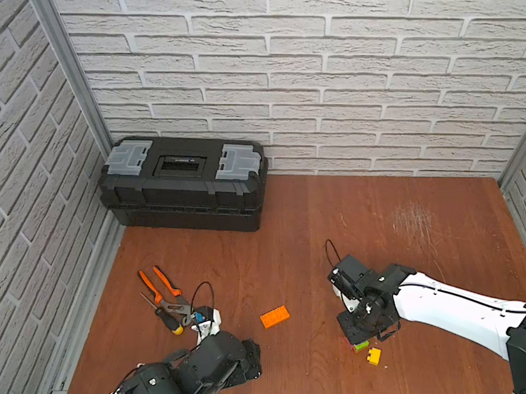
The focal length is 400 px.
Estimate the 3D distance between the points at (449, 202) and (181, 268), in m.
0.785
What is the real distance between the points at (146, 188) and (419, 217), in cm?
74.4
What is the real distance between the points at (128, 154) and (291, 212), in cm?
46.4
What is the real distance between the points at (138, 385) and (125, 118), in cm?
79.5
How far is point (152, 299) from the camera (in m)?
0.966
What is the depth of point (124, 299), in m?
0.977
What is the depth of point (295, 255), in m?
1.067
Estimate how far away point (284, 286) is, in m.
1.000
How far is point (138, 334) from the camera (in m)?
0.922
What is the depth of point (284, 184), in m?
1.229
